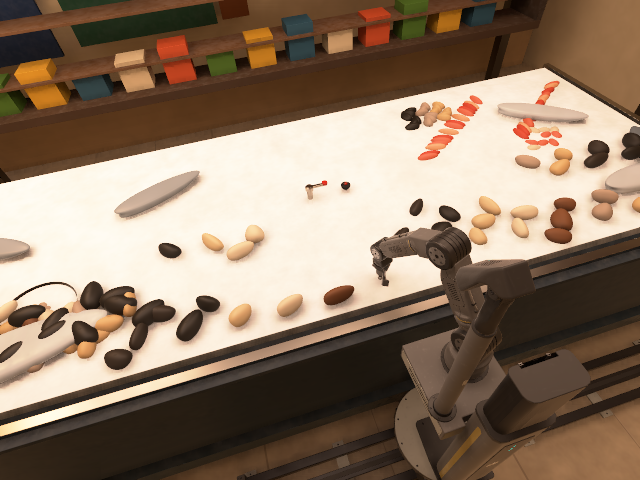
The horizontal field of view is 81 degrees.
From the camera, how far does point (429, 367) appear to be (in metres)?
1.32

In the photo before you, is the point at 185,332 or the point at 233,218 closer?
the point at 185,332

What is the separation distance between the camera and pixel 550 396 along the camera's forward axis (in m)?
0.86

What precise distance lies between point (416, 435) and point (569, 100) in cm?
219.4

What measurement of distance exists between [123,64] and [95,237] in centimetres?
174.7

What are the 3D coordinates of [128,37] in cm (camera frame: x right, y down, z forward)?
(-169.6, -179.4, 332.8)

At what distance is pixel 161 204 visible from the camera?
1.96m

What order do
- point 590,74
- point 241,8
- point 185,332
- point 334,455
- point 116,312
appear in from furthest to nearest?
1. point 590,74
2. point 241,8
3. point 334,455
4. point 116,312
5. point 185,332

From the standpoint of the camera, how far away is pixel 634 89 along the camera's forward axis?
348.3cm

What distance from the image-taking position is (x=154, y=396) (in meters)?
1.32

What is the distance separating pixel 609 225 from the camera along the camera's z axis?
5.446ft

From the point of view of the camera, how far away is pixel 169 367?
138.5cm

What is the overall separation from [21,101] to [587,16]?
5203 mm

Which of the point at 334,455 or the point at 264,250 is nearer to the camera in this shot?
the point at 264,250

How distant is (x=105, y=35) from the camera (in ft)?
10.73

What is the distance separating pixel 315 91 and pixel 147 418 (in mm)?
3606

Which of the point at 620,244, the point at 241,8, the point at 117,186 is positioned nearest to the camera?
the point at 620,244

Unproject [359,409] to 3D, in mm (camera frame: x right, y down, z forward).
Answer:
(211, 907, 2009)

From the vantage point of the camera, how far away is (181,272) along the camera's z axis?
1648 millimetres

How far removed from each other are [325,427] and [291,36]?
9.436 feet

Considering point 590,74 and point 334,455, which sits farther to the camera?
point 590,74

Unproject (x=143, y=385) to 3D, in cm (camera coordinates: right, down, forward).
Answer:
(-62.5, 51.5, 133.0)

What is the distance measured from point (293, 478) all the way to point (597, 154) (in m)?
2.24
